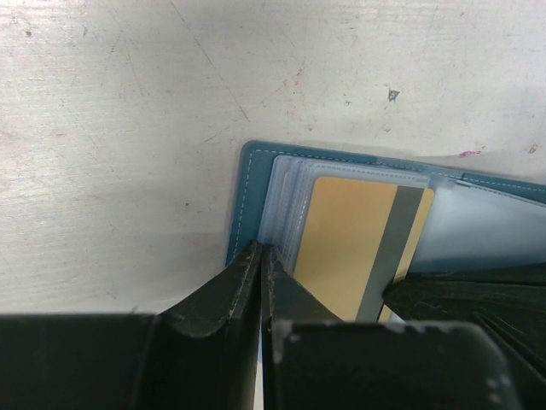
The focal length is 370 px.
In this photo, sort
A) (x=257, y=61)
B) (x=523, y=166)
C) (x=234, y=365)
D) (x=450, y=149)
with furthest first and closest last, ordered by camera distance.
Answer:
(x=523, y=166)
(x=450, y=149)
(x=257, y=61)
(x=234, y=365)

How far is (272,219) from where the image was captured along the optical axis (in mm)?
149

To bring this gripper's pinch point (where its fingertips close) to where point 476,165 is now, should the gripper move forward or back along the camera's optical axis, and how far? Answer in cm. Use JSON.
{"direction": "forward", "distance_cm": 3.1}

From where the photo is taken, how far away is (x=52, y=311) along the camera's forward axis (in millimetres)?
147

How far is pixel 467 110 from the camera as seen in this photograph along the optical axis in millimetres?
165

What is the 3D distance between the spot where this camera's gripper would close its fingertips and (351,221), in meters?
0.04

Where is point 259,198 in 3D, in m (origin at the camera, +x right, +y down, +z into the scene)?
(-0.005, -0.003, 0.149)

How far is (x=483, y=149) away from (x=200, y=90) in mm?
137

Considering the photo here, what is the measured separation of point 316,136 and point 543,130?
12.6cm

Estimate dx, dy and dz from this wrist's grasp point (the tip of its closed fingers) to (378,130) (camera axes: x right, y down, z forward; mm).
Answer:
(49, -50, 5)

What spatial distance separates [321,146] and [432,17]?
2.54 inches

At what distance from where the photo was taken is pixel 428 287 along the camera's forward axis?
0.524 feet

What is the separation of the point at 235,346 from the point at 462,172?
5.94 inches

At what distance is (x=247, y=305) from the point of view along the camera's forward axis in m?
0.09

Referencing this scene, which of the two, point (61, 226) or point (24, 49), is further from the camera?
point (61, 226)

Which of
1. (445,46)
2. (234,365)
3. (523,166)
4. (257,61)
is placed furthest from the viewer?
(523,166)

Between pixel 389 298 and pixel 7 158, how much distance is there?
157mm

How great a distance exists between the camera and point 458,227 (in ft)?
0.55

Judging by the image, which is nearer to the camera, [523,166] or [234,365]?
[234,365]

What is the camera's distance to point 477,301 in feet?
0.49

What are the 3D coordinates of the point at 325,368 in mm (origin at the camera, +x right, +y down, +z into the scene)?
(4, 13, 30)

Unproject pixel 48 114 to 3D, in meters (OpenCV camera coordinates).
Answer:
(-0.070, -0.028, 0.115)

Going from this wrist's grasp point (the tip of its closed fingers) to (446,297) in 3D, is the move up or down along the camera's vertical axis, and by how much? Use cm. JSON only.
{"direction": "down", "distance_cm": 2.0}

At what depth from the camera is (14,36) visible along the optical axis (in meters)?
0.10

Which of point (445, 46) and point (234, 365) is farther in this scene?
point (445, 46)

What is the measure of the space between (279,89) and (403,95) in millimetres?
54

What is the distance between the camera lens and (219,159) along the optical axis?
0.14m
